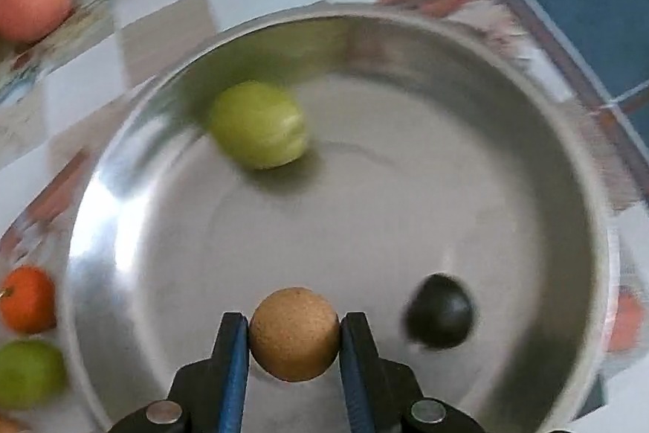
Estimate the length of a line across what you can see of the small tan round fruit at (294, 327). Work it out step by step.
Actual size ~ 2.6 cm
Endpoints: (294, 287), (294, 382)
Size in the image = 382 - 287 = 95 px
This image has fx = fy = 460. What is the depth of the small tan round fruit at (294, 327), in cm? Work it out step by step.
Distance = focal length * actual size / size in the image = 460 * 2.6 / 95 = 12.6 cm
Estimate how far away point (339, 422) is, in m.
0.175
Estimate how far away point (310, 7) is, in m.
0.212
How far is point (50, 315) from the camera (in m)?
0.215
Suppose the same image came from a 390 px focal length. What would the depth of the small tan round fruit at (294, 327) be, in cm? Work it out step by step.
Distance = focal length * actual size / size in the image = 390 * 2.6 / 95 = 10.7 cm
